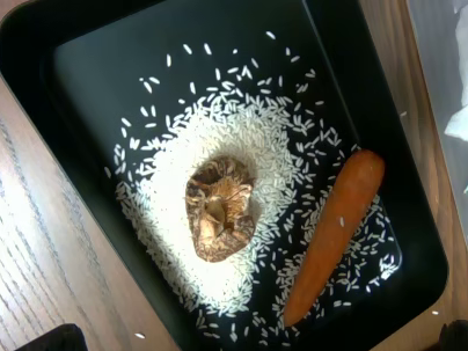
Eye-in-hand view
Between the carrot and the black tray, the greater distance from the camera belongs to the carrot.
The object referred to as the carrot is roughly 14 cm long.
